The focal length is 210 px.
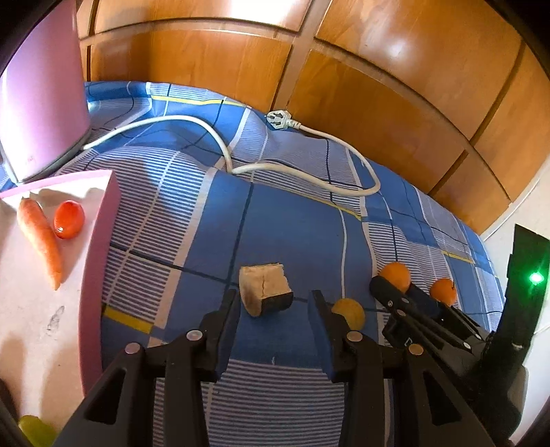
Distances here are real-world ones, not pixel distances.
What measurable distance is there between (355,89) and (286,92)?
0.356 feet

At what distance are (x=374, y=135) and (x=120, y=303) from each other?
1.330ft

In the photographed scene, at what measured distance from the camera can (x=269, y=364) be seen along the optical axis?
118 millimetres

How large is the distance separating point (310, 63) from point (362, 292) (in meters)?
0.31

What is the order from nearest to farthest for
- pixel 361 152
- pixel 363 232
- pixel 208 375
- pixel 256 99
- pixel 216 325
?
pixel 208 375 → pixel 216 325 → pixel 363 232 → pixel 256 99 → pixel 361 152

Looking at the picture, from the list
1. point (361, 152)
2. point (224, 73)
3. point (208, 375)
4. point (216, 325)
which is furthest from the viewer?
point (361, 152)

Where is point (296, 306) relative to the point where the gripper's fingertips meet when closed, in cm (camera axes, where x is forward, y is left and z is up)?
(1.6, -1.7, -1.3)

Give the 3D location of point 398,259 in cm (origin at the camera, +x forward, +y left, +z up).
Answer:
(20.6, -14.0, -2.3)

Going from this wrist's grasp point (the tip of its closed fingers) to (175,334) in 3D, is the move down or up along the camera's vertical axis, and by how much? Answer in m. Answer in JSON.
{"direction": "down", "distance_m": 0.023}

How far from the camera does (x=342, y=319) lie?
0.289ft

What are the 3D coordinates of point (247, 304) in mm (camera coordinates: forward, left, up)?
(129, 16, -41)

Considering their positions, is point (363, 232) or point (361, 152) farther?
point (361, 152)

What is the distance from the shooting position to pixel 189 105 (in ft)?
0.84

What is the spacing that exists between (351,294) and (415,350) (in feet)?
0.35

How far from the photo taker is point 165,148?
6.72 inches

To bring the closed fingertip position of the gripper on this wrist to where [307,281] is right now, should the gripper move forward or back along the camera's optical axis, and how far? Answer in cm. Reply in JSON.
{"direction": "forward", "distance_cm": 2.9}

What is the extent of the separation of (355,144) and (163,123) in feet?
1.01

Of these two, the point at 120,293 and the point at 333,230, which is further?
the point at 333,230

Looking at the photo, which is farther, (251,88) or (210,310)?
(251,88)

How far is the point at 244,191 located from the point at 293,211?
46mm

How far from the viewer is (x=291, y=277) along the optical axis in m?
0.16

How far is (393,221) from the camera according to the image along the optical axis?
230 millimetres

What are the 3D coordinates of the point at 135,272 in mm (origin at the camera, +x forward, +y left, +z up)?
(121, 94, -22)

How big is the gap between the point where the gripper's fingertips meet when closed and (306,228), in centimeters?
7.5

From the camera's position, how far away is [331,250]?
0.595 ft

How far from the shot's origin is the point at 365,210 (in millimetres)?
233

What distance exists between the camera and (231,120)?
25.5 centimetres
